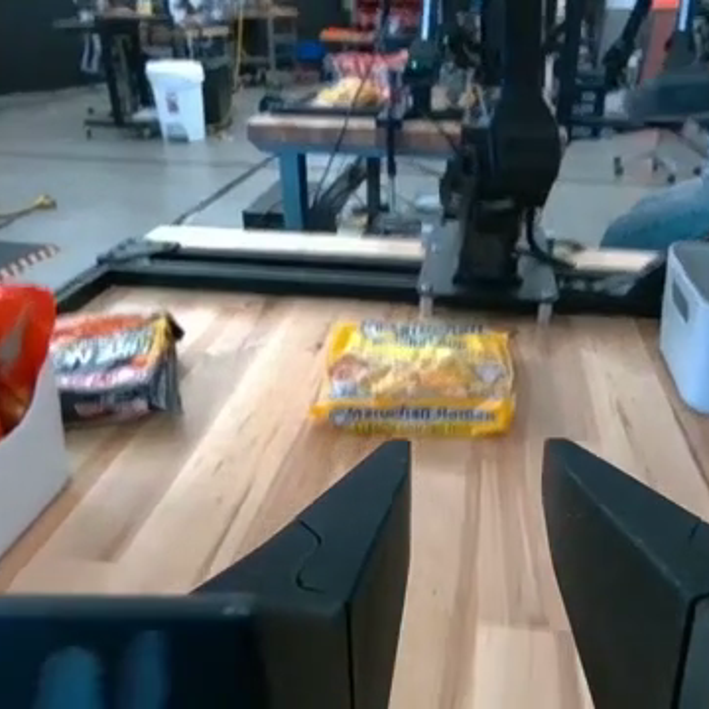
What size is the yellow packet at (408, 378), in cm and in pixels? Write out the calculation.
True size ~ 12.5 cm
Opposite edges: (326, 376), (513, 382)
Size in pixels = sqrt((513 - 326)**2 + (382 - 376)**2) = 187 px
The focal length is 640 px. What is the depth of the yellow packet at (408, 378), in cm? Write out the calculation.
Distance = focal length * true size / size in pixels = 640 * 12.5 / 187 = 42.8 cm
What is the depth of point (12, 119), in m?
5.556
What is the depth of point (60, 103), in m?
5.712
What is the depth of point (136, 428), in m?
0.417
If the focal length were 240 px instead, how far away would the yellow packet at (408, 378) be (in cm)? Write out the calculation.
Distance = focal length * true size / size in pixels = 240 * 12.5 / 187 = 16.0 cm
